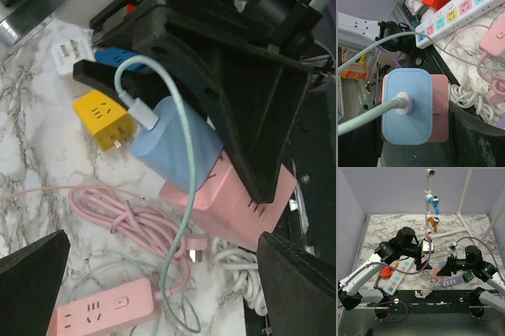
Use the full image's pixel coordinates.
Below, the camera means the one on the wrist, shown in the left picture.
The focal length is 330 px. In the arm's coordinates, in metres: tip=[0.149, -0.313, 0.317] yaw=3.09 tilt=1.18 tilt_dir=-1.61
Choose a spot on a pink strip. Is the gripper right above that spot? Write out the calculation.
Pink strip: pixel (104, 311)
Where the gripper would land: (184, 281)
Gap right in the image ~ -0.089 m
Gap up in the image ~ -0.037 m
Image right, in the arm's axes = (cos(yaw), sin(yaw)) = (cos(3.09), sin(3.09)) = (-0.999, 0.052)
Image up, in the arm's axes = (-sin(yaw), cos(yaw)) = (-0.052, -0.999)
Move = gap right * image right + gap up * image up = -0.089 * (-0.999, 0.052) + (-0.037) * (-0.052, -0.999) = (0.091, 0.032) m
Goal = tip + move = (0.149, -0.313) + (0.091, 0.032) = (0.240, -0.281) m
Distance to move = sqrt(0.091**2 + 0.032**2) = 0.096 m
Lined up (within 0.02 m)? 0.096 >= 0.02, so no
